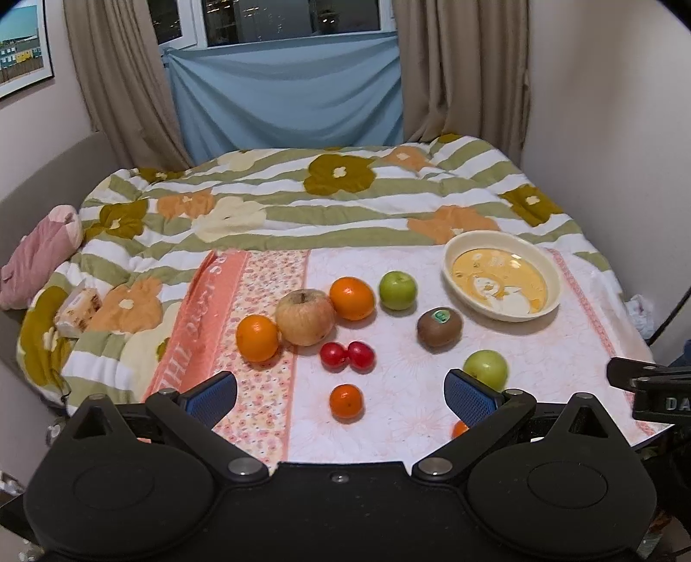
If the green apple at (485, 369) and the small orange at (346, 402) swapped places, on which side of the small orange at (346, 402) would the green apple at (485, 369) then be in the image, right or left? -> Left
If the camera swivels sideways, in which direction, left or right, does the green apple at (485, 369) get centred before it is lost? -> Right
